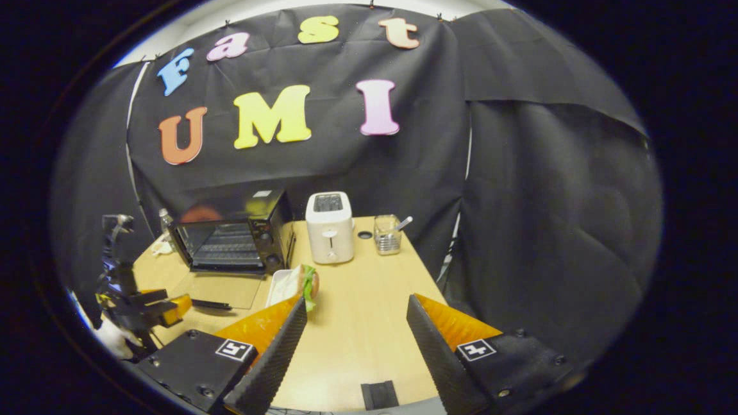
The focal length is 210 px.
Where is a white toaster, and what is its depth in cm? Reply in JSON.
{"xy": [329, 219], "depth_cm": 51.8}
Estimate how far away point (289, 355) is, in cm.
9.0
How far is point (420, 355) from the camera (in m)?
0.294
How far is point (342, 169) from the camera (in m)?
0.857
